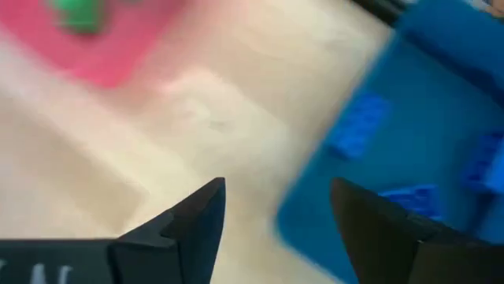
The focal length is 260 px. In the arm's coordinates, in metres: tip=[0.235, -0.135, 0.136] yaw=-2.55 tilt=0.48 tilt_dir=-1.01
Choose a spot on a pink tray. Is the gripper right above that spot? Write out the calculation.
Pink tray: pixel (98, 57)
Spot straight below the gripper: (261, 180)
Offset right in the image: about -0.163 m
Offset up in the image: about 0.119 m
Image right, in the arm's axes = (cos(yaw), sin(yaw)) = (cos(-2.55), sin(-2.55)) = (-0.830, -0.558)
Image up, in the arm's axes = (-sin(yaw), cos(yaw)) = (0.558, -0.830)
Move = offset right * image right + offset up * image up = -0.163 * (-0.830, -0.558) + 0.119 * (0.558, -0.830) = (0.202, -0.008) m
Goal = tip + move = (0.235, -0.135) + (0.202, -0.008) = (0.437, -0.143) m
Distance to move = sqrt(0.202^2 + (-0.008)^2) = 0.202 m
Lined up (within 0.02 m)? 0.202 >= 0.02, so no
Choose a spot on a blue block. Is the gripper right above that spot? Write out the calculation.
Blue block: pixel (365, 114)
Spot straight below the gripper: (261, 180)
Offset right in the image: about 0.092 m
Offset up in the image: about 0.060 m
Image right, in the arm's axes = (cos(yaw), sin(yaw)) = (cos(-2.55), sin(-2.55)) = (-0.830, -0.558)
Image up, in the arm's axes = (-sin(yaw), cos(yaw)) = (0.558, -0.830)
Move = offset right * image right + offset up * image up = 0.092 * (-0.830, -0.558) + 0.060 * (0.558, -0.830) = (-0.043, -0.101) m
Goal = tip + move = (0.235, -0.135) + (-0.043, -0.101) = (0.192, -0.236) m
Distance to move = sqrt((-0.043)^2 + (-0.101)^2) = 0.110 m
Lined up (within 0.02 m)? 0.110 >= 0.02, so no
